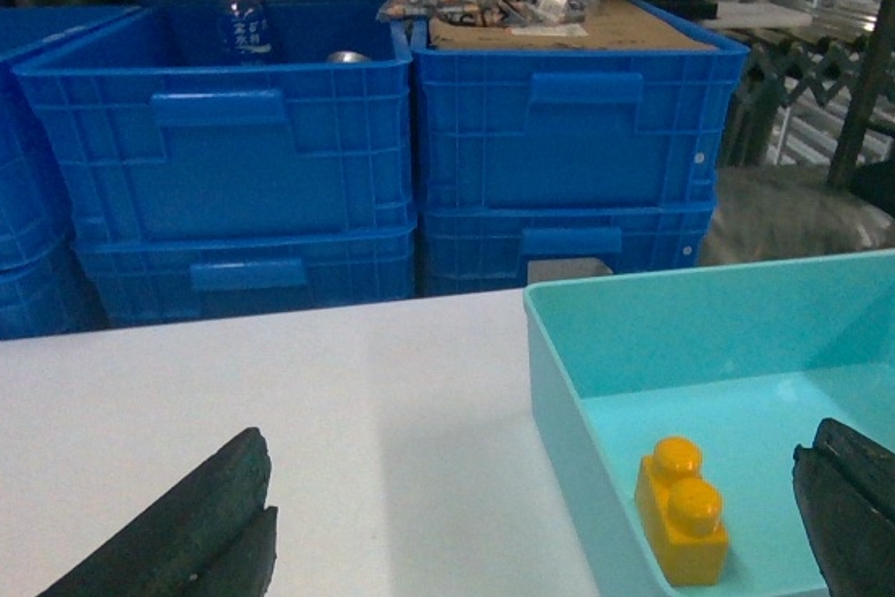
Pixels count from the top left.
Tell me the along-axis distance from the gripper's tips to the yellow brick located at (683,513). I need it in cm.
14.9 centimetres.
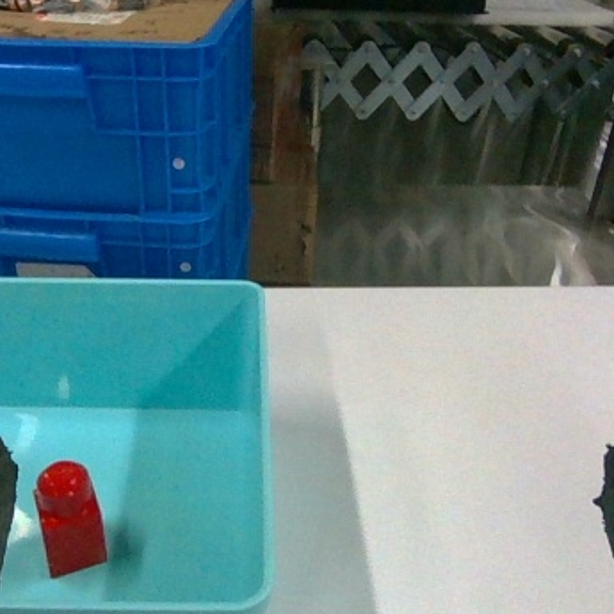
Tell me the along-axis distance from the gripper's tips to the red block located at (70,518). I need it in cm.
17.7 centimetres.
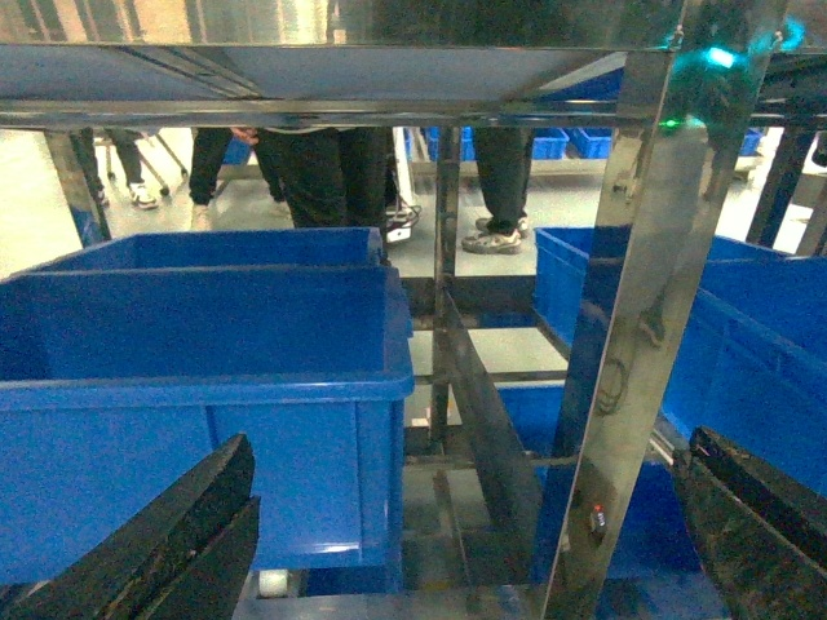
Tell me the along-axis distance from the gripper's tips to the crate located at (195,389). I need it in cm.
18.7 centimetres.
